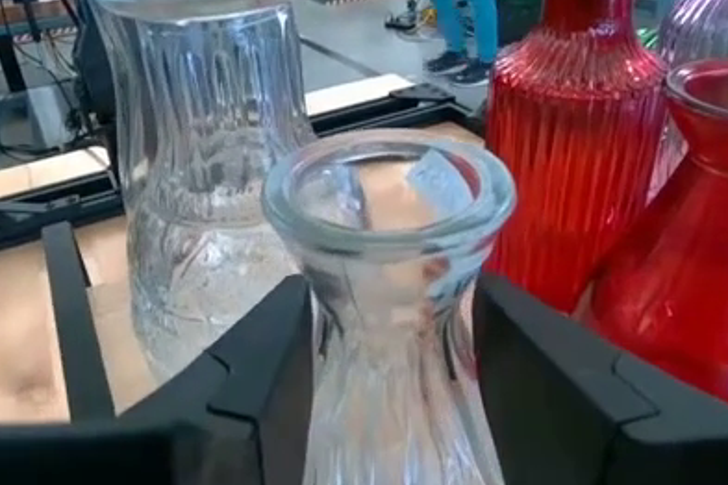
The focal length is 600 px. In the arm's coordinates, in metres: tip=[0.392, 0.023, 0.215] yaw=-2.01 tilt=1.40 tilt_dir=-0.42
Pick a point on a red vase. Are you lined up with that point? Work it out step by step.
Red vase: at (575, 123)
Where the gripper would land if it went straight down: below the picture
Error right in the picture: about 0.066 m
Error up in the picture: about 0.091 m
Picture right, in the arm's axes = (cos(yaw), sin(yaw)) = (cos(-2.01), sin(-2.01)) = (-0.425, -0.905)
Picture up, in the arm's axes = (-sin(yaw), cos(yaw)) = (0.905, -0.425)
Move = error right * picture right + error up * picture up = 0.066 * (-0.425, -0.905) + 0.091 * (0.905, -0.425) = (0.054, -0.098) m
Goal = tip + move = (0.392, 0.023) + (0.054, -0.098) = (0.446, -0.075) m
Distance to move = sqrt(0.054^2 + (-0.098)^2) = 0.112 m
Lined up (within 0.02 m)? 0.112 >= 0.02, so no
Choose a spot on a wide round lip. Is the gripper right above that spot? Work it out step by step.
Wide round lip: at (714, 67)
Where the gripper would land if it went straight down: below the picture
Error right in the picture: about 0.087 m
Error up in the picture: about 0.060 m
Picture right, in the arm's axes = (cos(yaw), sin(yaw)) = (cos(-2.01), sin(-2.01)) = (-0.425, -0.905)
Picture up, in the arm's axes = (-sin(yaw), cos(yaw)) = (0.905, -0.425)
Move = error right * picture right + error up * picture up = 0.087 * (-0.425, -0.905) + 0.060 * (0.905, -0.425) = (0.017, -0.104) m
Goal = tip + move = (0.392, 0.023) + (0.017, -0.104) = (0.409, -0.081) m
Distance to move = sqrt(0.017^2 + (-0.104)^2) = 0.105 m
Lined up (within 0.02 m)? 0.105 >= 0.02, so no
